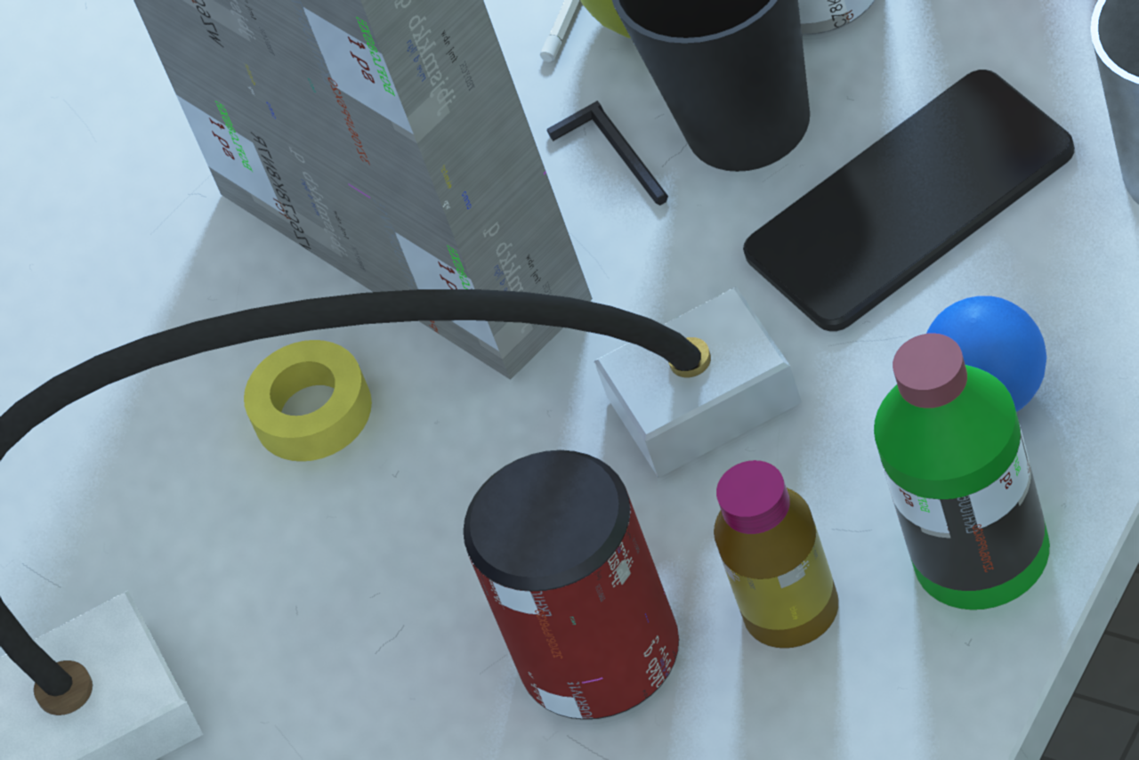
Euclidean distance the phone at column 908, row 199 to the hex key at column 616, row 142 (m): 0.15
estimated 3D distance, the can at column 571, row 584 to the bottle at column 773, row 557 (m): 0.09
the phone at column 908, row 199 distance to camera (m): 2.27
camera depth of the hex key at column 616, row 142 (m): 2.33
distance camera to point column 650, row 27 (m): 2.29
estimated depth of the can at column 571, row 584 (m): 2.06
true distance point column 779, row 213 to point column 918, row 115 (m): 0.08
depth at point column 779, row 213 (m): 2.29
